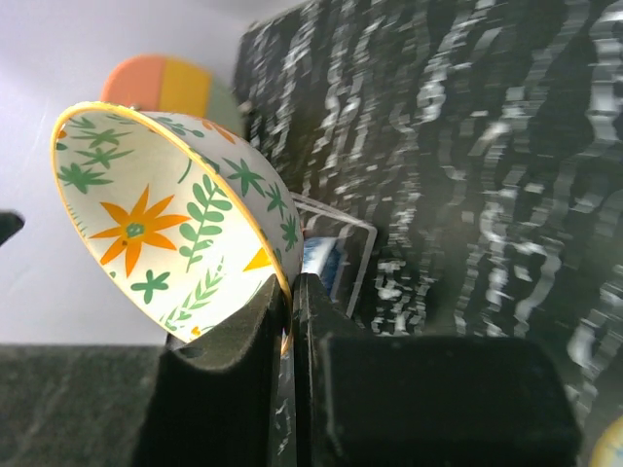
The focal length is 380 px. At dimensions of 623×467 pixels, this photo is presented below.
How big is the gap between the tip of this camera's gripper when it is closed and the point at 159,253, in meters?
0.089

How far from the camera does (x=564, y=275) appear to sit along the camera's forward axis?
27.5 cm

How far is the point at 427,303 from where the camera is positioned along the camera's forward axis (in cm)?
36.5

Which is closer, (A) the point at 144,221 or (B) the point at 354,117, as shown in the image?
(A) the point at 144,221

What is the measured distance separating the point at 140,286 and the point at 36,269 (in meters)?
0.720

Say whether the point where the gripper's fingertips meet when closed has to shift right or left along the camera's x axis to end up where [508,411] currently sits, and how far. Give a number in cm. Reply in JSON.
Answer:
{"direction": "right", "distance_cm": 2.4}

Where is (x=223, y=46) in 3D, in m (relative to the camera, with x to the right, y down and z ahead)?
(-0.193, -0.416, 0.828)

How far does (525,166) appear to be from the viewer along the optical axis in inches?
12.12

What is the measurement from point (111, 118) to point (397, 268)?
1.036 ft

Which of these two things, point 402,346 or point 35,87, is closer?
point 402,346

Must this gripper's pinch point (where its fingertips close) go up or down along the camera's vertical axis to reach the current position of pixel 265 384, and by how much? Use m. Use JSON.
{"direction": "down", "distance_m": 0.021}

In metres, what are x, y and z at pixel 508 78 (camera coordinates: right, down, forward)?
(0.170, -0.138, 0.329)

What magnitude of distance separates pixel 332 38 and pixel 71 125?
495 millimetres

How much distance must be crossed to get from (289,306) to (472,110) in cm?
30.6

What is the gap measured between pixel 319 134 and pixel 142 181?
15.36 inches

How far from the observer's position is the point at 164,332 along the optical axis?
929mm

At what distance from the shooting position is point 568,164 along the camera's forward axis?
28.3cm

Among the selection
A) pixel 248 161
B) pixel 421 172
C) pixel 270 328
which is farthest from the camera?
pixel 421 172

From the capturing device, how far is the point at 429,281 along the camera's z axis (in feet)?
1.202

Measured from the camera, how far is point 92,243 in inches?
7.21

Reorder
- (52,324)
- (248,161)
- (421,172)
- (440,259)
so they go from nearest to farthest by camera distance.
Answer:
(248,161)
(440,259)
(421,172)
(52,324)

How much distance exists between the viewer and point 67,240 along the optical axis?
766 mm

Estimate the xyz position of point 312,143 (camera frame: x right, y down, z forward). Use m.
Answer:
(0.001, -0.136, 0.556)

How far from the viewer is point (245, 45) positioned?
0.808 metres

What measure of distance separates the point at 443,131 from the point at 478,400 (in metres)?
0.383

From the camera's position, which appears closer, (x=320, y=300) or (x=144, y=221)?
(x=320, y=300)

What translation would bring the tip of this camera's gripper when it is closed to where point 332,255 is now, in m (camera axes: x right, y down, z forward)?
(0.031, 0.004, 0.295)
